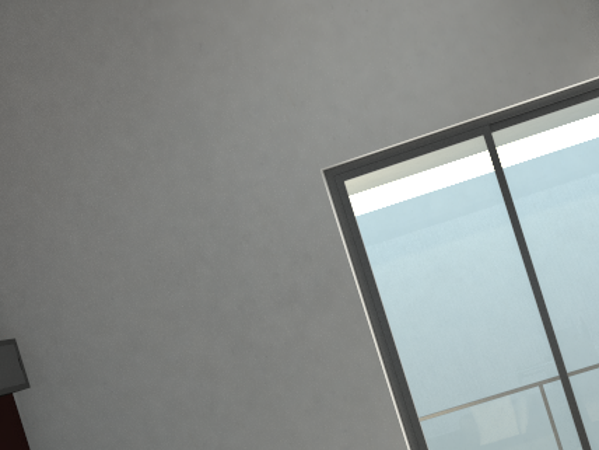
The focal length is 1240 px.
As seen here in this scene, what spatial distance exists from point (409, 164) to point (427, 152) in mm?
132

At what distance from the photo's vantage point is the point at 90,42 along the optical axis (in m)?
7.71

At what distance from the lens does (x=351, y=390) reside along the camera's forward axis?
24.0 ft

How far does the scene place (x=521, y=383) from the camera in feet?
23.7

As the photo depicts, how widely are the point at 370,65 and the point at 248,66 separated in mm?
734

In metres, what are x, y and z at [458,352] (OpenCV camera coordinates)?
(0.94, 0.76, 7.31)

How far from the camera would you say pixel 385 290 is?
7.41 metres

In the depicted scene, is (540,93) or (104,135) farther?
(104,135)

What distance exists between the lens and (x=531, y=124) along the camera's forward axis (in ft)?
23.9

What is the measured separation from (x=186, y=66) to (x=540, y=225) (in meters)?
2.32

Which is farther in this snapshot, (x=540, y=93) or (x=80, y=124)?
(x=80, y=124)

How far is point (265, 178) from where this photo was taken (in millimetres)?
7469

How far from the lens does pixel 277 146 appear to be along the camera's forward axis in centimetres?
746

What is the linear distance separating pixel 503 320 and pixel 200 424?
1926mm

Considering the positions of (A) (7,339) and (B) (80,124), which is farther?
(B) (80,124)

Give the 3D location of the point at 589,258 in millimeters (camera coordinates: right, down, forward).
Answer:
(1706, 196, 7193)

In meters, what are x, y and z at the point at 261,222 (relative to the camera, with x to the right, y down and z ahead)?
(-0.23, -0.01, 7.47)

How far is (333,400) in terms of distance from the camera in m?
7.35

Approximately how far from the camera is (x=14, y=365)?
721 centimetres

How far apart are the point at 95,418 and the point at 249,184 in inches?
67.7

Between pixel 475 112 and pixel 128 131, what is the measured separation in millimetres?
2101
